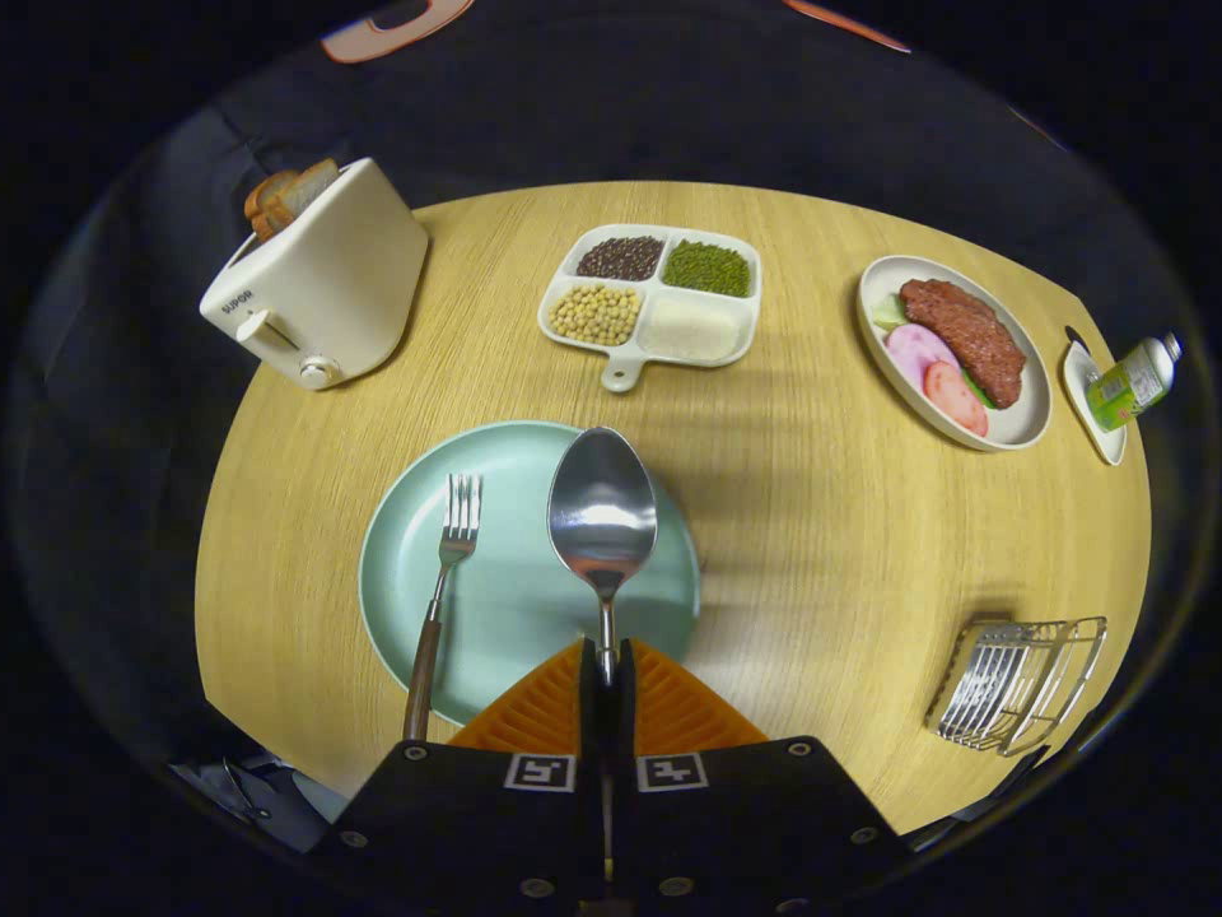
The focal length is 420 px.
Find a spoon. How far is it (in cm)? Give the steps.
Location: (601, 498)
Edge pixels: (559, 556), (648, 556)
Apparent size = 648 - 559 = 89 px
Actual size ≈ 3.4 cm
Distance from the camera = focal length * actual size / apparent size = 420 * 3.4 / 89 = 16.0 cm
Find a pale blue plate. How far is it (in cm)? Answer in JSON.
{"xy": [516, 613], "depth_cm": 23.6}
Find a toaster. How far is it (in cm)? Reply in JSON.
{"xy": [307, 297], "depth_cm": 21.5}
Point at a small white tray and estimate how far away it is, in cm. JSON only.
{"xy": [742, 307], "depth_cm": 28.0}
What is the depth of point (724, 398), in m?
0.273
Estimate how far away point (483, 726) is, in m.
0.083
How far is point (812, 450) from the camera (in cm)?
25.2
